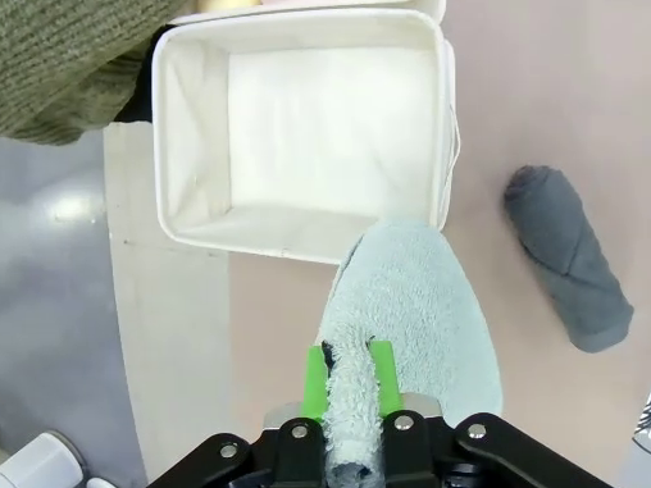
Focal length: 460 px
Tell me the distance from the camera to the point at [163, 401]. (in cm) Round it.
Answer:
About 198 centimeters from the camera.
distance camera the point at [81, 420]
(in cm) Round it.
Answer:
About 230 centimeters from the camera.
Would you say the point at [540, 264] is behind the point at [341, 95], depth-wise, from the camera's view? True or false?
Answer:
False
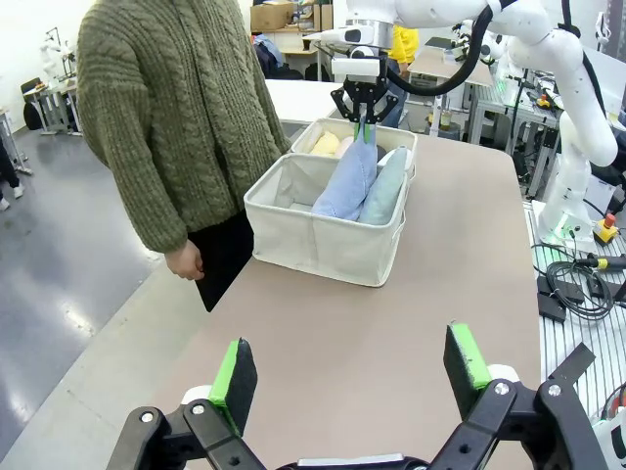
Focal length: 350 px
Tell me the distance from the camera to the point at [28, 184]. (in cm) Round it.
Answer:
About 291 centimeters from the camera.
distance camera the point at [79, 250]
(in cm) Round it.
Answer:
About 210 centimeters from the camera.
Would you say the point at [405, 136] is behind the point at [208, 340], depth-wise, from the camera's view? True or false?
Answer:
True
